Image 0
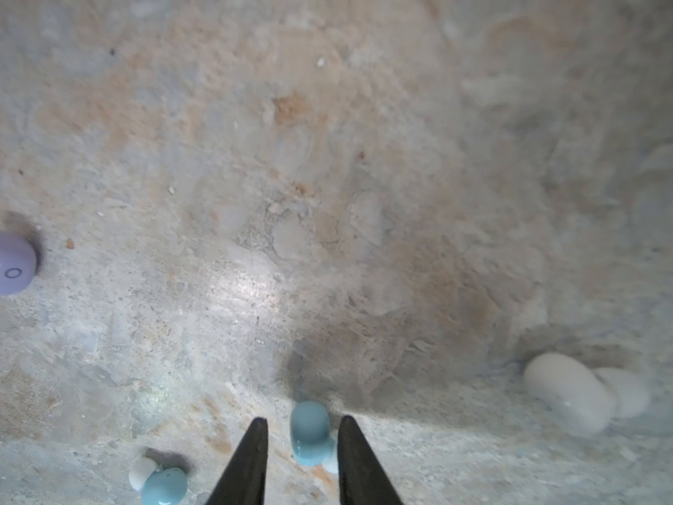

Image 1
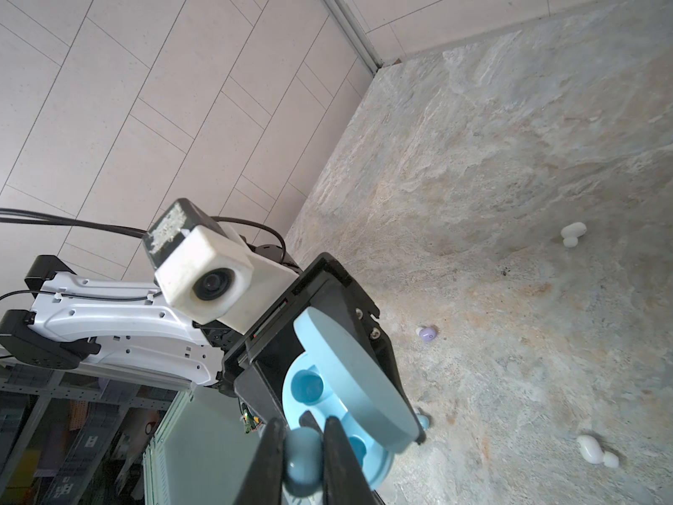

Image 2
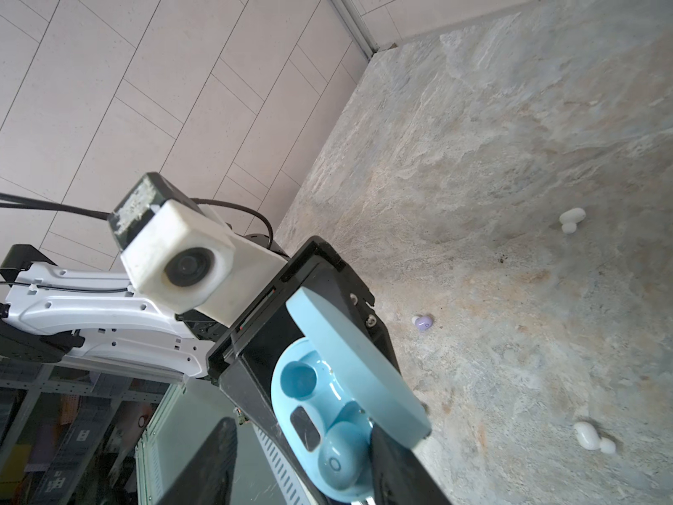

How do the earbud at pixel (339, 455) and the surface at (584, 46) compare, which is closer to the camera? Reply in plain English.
That's the earbud at pixel (339, 455).
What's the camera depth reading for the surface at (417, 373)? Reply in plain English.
I'd say 39.7 cm.
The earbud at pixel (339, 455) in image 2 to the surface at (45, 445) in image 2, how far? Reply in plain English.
Straight line: 262.2 cm.
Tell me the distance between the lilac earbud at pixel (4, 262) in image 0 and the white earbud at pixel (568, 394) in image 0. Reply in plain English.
I'd say 17.0 cm.
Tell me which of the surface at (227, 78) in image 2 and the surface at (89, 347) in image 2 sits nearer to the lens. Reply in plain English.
The surface at (89, 347) in image 2, I think.
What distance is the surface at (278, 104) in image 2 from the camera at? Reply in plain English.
Somewhere near 74.6 cm.
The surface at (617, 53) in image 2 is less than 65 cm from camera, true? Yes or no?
Yes
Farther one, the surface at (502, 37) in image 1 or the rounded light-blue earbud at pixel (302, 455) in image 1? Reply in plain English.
I'd go with the surface at (502, 37) in image 1.
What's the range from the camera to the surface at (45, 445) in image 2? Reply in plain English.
Depth: 151.4 cm.
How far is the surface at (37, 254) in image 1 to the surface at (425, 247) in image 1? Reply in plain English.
Just about 78.8 cm.
